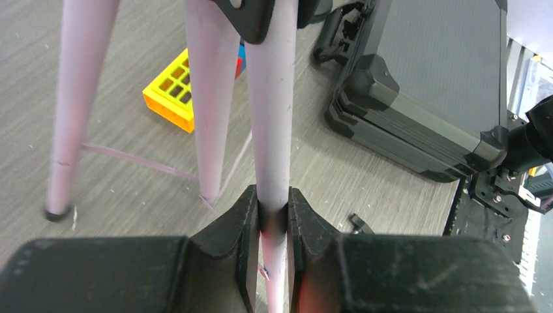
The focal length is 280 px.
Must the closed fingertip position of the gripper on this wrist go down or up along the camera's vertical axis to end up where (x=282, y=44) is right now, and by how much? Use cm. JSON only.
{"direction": "up", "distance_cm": 5.2}

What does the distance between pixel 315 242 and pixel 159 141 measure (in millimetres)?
303

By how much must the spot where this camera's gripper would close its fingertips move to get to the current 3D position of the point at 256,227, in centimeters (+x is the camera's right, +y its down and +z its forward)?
(-0.5, 1.0, -3.5)

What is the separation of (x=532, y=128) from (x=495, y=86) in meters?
0.087

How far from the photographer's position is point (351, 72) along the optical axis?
0.323 m

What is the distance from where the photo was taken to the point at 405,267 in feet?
0.105

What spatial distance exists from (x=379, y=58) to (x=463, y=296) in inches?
12.72

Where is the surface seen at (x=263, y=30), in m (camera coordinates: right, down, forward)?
(-0.004, -0.036, 0.080)

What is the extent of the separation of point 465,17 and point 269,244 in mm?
445

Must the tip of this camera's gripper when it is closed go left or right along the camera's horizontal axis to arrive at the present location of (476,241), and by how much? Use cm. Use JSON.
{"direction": "right", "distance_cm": 2.8}

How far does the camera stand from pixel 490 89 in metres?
0.356

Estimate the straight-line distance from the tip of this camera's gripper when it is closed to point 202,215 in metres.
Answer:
0.189

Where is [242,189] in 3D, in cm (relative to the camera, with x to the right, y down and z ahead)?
(-4.0, 3.8, 33.6)

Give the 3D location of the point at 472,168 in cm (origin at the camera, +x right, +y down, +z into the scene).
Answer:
(24.1, 1.4, 34.4)

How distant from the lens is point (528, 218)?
0.416 metres

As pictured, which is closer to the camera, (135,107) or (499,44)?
(135,107)

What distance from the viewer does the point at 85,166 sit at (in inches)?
12.01

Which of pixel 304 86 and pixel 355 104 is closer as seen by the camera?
pixel 355 104

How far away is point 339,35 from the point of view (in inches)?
17.69

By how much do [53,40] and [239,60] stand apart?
23.5cm

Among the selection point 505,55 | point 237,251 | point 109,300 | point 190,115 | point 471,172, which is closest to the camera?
point 109,300

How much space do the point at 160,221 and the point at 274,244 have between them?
206 mm

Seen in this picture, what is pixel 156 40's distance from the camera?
0.387 m

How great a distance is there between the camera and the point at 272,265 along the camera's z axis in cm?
15.1

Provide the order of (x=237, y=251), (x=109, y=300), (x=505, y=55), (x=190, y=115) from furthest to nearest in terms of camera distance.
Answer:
(x=505, y=55), (x=190, y=115), (x=237, y=251), (x=109, y=300)

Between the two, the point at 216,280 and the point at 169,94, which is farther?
the point at 169,94

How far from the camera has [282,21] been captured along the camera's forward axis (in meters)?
0.080
